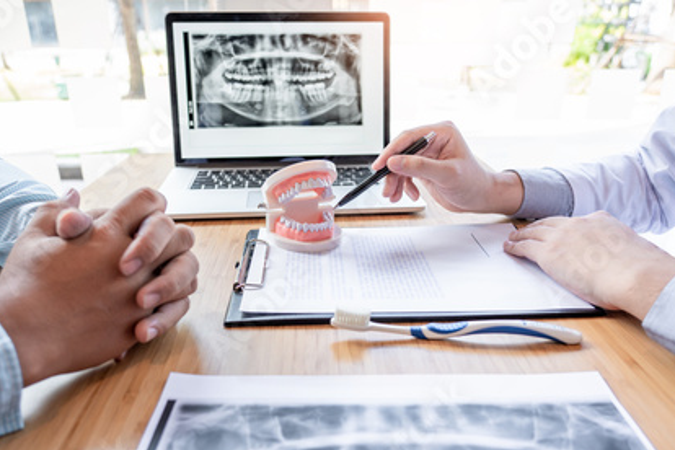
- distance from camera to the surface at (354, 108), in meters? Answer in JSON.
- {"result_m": 0.912}
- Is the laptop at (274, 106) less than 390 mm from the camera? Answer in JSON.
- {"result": false}
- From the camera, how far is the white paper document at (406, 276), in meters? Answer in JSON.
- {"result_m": 0.613}
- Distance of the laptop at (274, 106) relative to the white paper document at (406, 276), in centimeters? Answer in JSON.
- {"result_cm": 39.1}
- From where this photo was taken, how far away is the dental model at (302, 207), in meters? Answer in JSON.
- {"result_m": 0.673}
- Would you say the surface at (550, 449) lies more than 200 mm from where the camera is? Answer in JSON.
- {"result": true}
